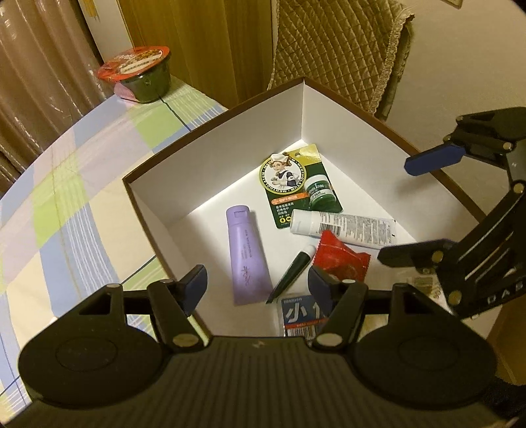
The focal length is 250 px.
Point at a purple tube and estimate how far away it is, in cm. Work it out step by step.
Location: (251, 277)
Opposite edges: (245, 205), (254, 302)
Apparent span = √((254 - 245)² + (302 - 205)²) = 97 px
Physical span ≈ 11.1 cm
Depth = focal length × physical span / apparent span = 250 × 11.1 / 97 = 28.6 cm
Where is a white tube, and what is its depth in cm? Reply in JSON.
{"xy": [371, 232], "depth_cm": 27.5}
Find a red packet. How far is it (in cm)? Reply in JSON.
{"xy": [335, 257], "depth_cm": 24.5}
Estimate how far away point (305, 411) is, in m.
0.035
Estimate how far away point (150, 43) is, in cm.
50.1
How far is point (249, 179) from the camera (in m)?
0.339
